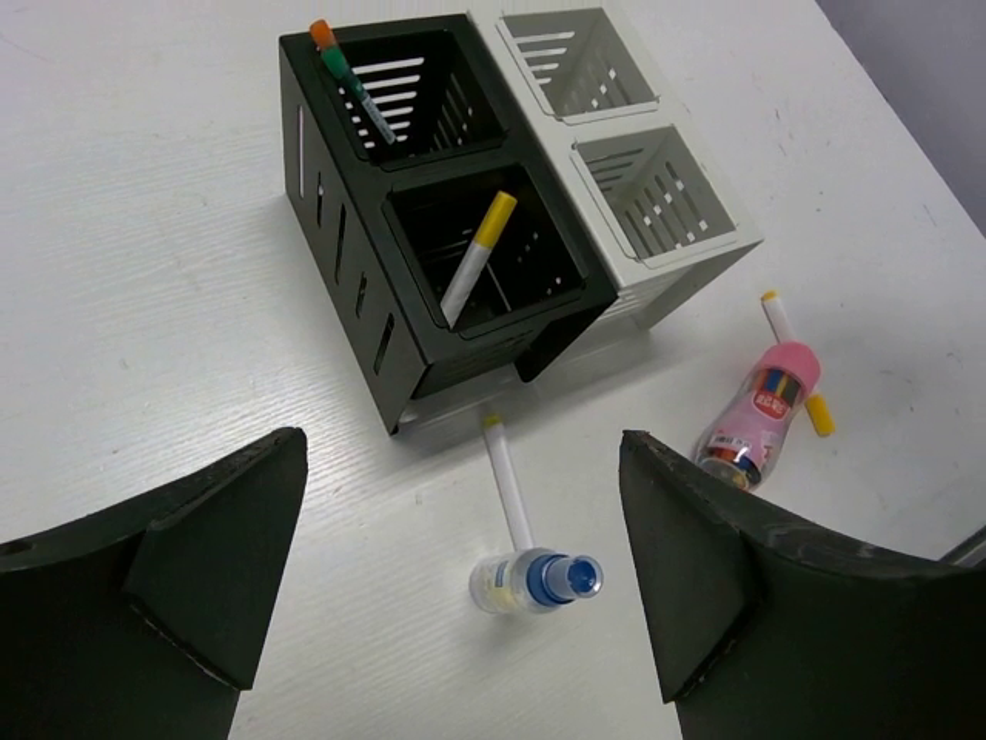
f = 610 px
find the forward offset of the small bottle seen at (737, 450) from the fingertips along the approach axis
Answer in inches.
5.1
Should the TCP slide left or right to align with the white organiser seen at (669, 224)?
right
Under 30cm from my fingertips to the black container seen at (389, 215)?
yes
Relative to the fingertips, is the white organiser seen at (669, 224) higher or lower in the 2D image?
higher
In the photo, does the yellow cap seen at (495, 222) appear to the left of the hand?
no
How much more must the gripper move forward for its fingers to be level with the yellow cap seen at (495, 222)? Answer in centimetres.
18.9
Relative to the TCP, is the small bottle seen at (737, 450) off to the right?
yes
